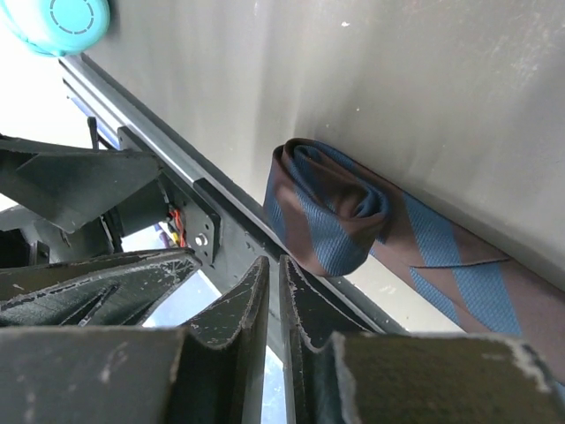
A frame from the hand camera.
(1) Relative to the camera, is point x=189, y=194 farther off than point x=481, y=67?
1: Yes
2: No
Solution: 1
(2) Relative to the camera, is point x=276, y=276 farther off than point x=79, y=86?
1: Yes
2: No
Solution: 2
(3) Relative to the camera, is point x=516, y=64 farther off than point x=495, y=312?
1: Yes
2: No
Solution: 2
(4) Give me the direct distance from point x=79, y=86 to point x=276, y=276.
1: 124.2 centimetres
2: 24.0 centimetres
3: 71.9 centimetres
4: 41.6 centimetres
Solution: 4
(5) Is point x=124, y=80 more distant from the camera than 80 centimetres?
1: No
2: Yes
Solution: 1
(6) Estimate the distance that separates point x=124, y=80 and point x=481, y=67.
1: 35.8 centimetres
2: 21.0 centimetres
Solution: 1
